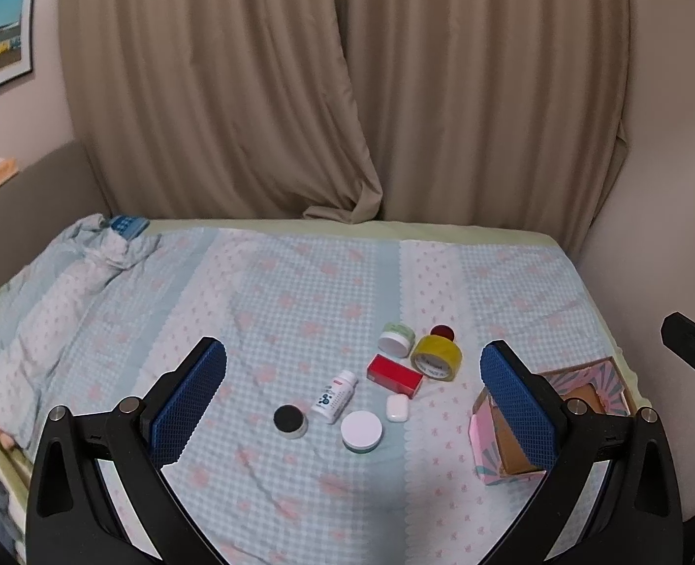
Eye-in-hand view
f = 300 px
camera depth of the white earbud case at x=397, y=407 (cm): 53
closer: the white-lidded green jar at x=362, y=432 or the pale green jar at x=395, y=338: white-lidded green jar
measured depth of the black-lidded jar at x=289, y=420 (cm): 50
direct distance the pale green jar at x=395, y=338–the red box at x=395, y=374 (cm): 8
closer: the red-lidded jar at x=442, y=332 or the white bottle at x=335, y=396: white bottle
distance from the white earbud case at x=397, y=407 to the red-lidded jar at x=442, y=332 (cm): 20
